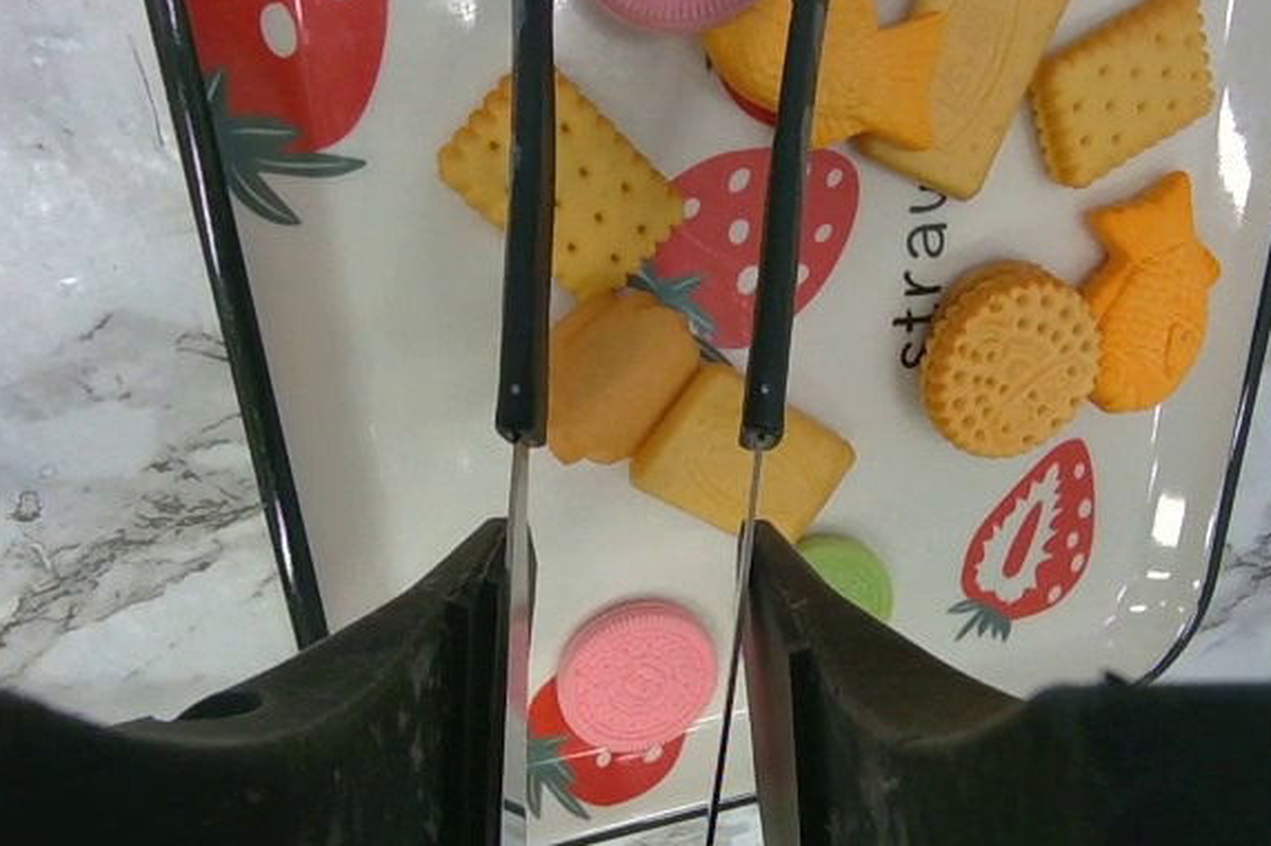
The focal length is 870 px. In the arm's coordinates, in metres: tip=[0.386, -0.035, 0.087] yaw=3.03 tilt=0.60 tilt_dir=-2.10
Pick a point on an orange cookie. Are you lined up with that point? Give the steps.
Orange cookie: at (623, 378)
Going straight down, the gripper lands at: (583, 440)
Gap right in the image: about 0.008 m
Gap up in the image: about 0.014 m
Image right, in the arm's axes = (cos(yaw), sin(yaw)) = (cos(3.03), sin(3.03)) = (-0.994, 0.111)
Image up, in the arm's axes = (-sin(yaw), cos(yaw)) = (-0.111, -0.994)
Move = gap right * image right + gap up * image up = 0.008 * (-0.994, 0.111) + 0.014 * (-0.111, -0.994) = (-0.010, -0.013) m
Goal = tip + move = (0.386, -0.035) + (-0.010, -0.013) = (0.376, -0.048) m
Distance to move = sqrt((-0.010)^2 + (-0.013)^2) = 0.016 m
Lined up (within 0.02 m)? 0.016 < 0.02, so yes
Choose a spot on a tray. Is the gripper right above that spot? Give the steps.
Tray: at (232, 311)
Going straight down, the gripper lands at: (583, 440)
Gap right in the image: about -0.068 m
Gap up in the image: about 0.034 m
Image right, in the arm's axes = (cos(yaw), sin(yaw)) = (cos(3.03), sin(3.03)) = (-0.994, 0.111)
Image up, in the arm's axes = (-sin(yaw), cos(yaw)) = (-0.111, -0.994)
Move = gap right * image right + gap up * image up = -0.068 * (-0.994, 0.111) + 0.034 * (-0.111, -0.994) = (0.064, -0.041) m
Goal = tip + move = (0.386, -0.035) + (0.064, -0.041) = (0.450, -0.076) m
Distance to move = sqrt(0.064^2 + (-0.041)^2) = 0.076 m
Lined up (within 0.02 m)? 0.076 >= 0.02, so no
